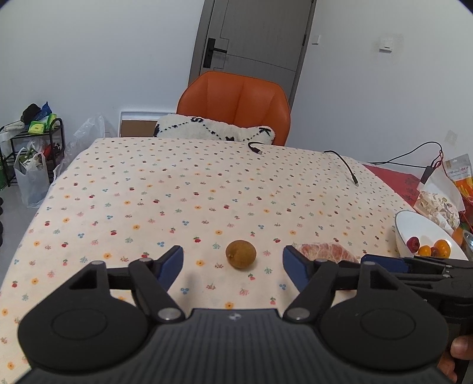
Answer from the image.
If the pomelo segment were pushed toward the right edge of the photo, would it get horizontally farther from the small round brown fruit at pixel (241, 254)?
Options: no | yes
-> yes
Suppose the robot spins its wrist half a turn around the camera's viewing axis. Would the small round brown fruit at pixel (241, 254) then appear right or left of the pomelo segment?
Options: left | right
-> right
